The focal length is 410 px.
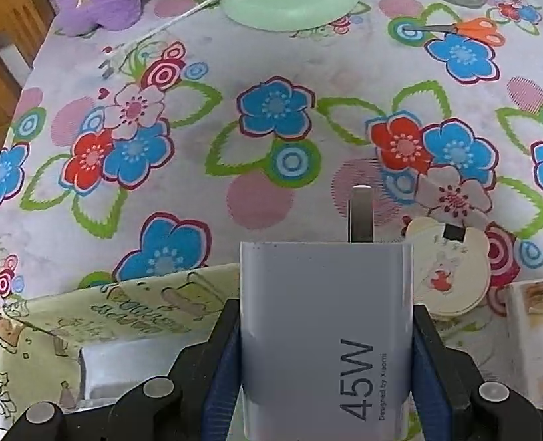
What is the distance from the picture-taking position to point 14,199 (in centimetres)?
36.3

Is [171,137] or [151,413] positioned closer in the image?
[151,413]

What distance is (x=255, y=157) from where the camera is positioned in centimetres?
35.2

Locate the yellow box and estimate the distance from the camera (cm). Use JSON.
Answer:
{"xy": [159, 307], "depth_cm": 22.3}

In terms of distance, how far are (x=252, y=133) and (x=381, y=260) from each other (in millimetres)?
283

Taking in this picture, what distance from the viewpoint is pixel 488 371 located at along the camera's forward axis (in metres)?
0.251

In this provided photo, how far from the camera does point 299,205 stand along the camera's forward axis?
32.7 centimetres

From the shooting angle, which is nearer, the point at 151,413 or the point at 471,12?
the point at 151,413

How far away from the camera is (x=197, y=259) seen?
0.315 meters

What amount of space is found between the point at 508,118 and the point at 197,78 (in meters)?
0.319

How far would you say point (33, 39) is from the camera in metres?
0.506

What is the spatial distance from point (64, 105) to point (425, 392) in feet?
1.501

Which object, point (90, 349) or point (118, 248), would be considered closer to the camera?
point (90, 349)

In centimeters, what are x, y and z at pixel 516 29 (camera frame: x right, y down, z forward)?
(30.4, -24.2, 40.6)

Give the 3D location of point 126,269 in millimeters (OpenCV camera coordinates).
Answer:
(-119, 40, 316)

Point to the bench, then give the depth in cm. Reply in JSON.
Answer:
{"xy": [252, 61], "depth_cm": 40.8}

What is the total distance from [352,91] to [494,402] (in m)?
0.350

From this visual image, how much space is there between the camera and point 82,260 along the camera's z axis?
324 millimetres

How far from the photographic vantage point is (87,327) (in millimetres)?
236
